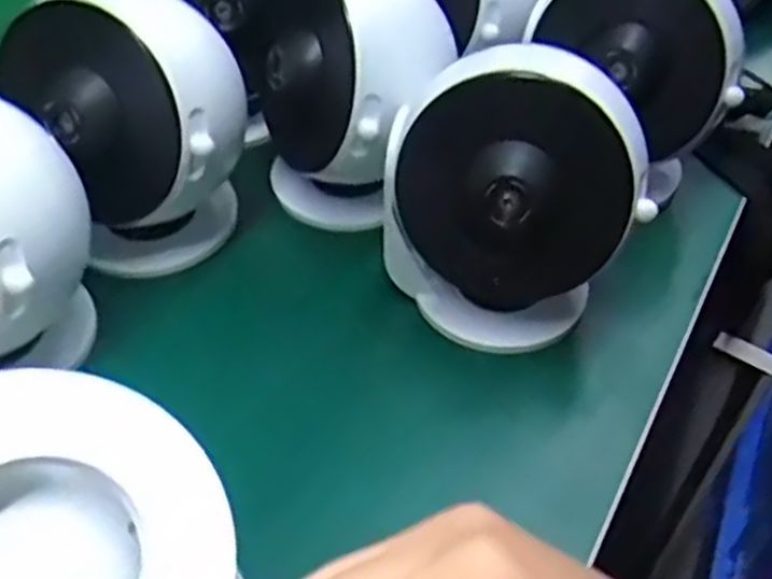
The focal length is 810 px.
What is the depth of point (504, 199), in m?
0.32
